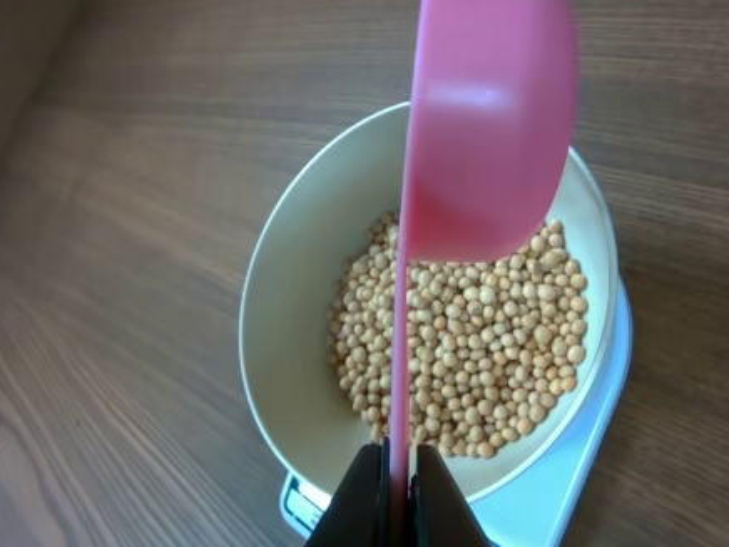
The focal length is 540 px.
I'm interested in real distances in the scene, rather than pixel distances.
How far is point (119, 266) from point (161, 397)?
0.511 feet

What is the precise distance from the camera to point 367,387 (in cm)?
26.0

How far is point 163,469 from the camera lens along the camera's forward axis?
0.41 metres

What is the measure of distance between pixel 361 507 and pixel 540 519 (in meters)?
0.20

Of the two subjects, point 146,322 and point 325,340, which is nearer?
point 325,340

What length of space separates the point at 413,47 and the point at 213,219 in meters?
0.21

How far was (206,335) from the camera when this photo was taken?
0.43 meters

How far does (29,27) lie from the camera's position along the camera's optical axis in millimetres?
763

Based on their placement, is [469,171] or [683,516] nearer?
[469,171]

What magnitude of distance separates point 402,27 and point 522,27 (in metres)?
0.34

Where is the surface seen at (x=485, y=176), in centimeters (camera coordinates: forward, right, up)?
(9.5, 2.2, 1.7)

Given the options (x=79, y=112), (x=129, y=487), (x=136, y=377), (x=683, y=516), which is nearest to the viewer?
(x=683, y=516)

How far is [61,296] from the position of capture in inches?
22.80

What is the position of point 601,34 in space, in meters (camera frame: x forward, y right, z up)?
(0.305, 0.138, 0.139)

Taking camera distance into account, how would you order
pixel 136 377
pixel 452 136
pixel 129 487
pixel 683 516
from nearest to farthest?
pixel 452 136
pixel 683 516
pixel 129 487
pixel 136 377

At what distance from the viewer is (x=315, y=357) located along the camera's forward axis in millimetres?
274

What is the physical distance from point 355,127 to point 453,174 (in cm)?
16.3

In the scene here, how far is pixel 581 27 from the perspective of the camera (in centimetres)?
31.3

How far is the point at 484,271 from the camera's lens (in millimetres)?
245

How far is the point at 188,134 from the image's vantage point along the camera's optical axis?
1.735ft

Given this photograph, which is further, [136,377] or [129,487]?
[136,377]

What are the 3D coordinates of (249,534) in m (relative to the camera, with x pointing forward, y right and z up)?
(0.350, -0.072, -0.166)

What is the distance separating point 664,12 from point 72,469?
55.5 centimetres
